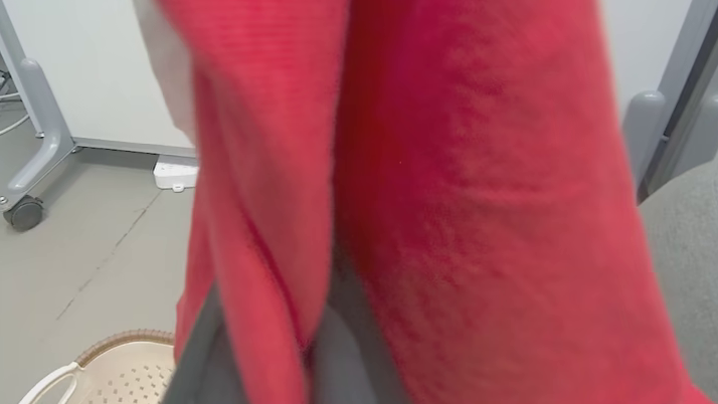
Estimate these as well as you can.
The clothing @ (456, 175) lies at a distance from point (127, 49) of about 805 mm.
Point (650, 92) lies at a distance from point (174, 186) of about 764 mm.
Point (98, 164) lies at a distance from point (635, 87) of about 936 mm.
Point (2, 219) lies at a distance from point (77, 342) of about 361 mm.
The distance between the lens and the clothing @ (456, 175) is 79 mm.
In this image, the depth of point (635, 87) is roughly 676 mm.
